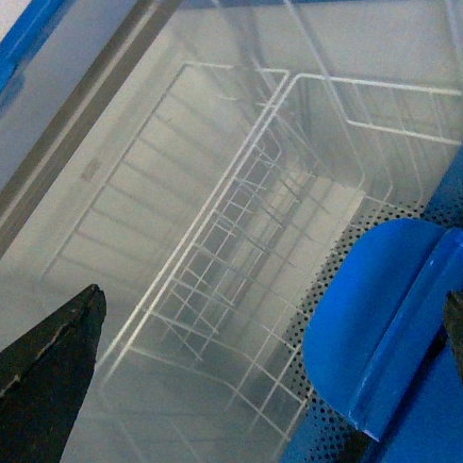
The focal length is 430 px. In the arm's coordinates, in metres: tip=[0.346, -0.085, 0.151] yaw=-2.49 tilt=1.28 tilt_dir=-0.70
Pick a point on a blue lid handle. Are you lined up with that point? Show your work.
Blue lid handle: pixel (396, 324)
Where the gripper would land if lowered straight down: (363, 371)
Error right in the picture ≈ 0.014 m
Error up in the picture ≈ 0.013 m
Picture right, in the arm's axes = (cos(yaw), sin(yaw)) = (cos(-2.49), sin(-2.49)) = (-0.795, -0.606)
Picture up, in the arm's axes = (-sin(yaw), cos(yaw)) = (0.606, -0.795)
Move = error right · picture right + error up · picture up = 0.014 · (-0.795, -0.606) + 0.013 · (0.606, -0.795) = (-0.003, -0.019) m
Goal = tip + move = (0.346, -0.085) + (-0.003, -0.019) = (0.343, -0.104) m
Length of the move = √((-0.003)² + (-0.019)²) = 0.019 m
Lined up (within 0.02 m)? 0.019 < 0.02, so yes
